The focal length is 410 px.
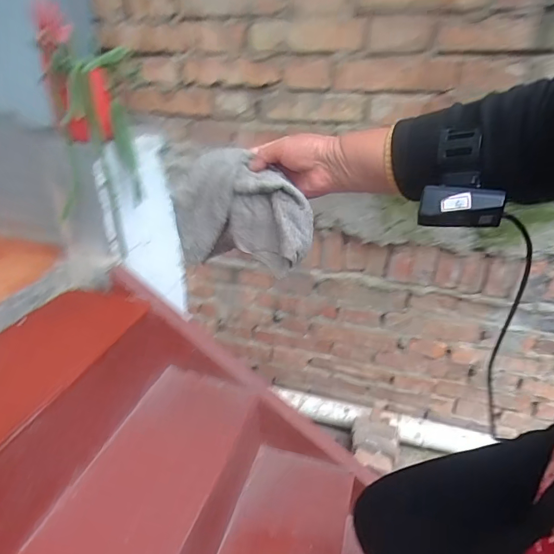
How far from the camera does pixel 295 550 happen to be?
783 millimetres

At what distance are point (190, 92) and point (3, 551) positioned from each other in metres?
0.94

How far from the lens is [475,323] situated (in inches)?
40.04

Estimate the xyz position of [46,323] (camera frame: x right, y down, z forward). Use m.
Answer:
(-0.487, 0.099, 0.844)

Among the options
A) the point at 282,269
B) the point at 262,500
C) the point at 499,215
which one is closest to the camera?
the point at 499,215

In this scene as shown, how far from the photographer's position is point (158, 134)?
100.9 cm

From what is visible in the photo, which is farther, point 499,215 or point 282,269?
point 282,269

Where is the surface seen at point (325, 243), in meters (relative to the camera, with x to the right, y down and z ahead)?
(0.120, -0.080, 1.038)

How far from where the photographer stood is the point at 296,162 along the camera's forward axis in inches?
19.28

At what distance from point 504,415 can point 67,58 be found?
1.30 m

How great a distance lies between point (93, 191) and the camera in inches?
33.78

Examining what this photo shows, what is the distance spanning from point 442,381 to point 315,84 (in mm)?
813

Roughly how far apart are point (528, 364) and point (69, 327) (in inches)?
42.72

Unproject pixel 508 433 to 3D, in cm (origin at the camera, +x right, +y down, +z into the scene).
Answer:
(64.1, 43.6, 111.5)

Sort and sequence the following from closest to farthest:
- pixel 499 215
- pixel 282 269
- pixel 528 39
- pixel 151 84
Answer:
pixel 499 215 < pixel 282 269 < pixel 528 39 < pixel 151 84

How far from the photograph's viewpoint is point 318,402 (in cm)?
120.0

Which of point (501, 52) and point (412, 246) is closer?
point (501, 52)

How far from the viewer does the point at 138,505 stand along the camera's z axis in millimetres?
673

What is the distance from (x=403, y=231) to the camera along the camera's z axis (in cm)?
95.1

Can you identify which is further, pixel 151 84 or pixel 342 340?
pixel 342 340

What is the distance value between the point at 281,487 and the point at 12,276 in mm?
788

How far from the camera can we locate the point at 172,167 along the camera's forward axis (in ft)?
3.31

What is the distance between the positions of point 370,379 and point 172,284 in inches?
25.38
